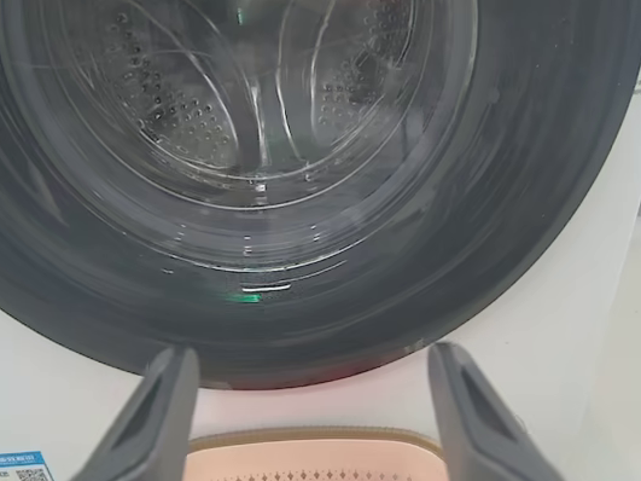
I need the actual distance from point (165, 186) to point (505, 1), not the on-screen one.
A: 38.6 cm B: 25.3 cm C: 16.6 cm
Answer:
B: 25.3 cm
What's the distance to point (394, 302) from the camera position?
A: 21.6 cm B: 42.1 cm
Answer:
B: 42.1 cm
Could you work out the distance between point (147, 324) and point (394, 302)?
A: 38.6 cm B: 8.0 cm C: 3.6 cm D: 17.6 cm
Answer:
D: 17.6 cm
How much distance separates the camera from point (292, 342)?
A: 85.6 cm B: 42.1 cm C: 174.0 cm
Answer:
B: 42.1 cm
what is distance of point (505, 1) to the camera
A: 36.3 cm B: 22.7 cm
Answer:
A: 36.3 cm
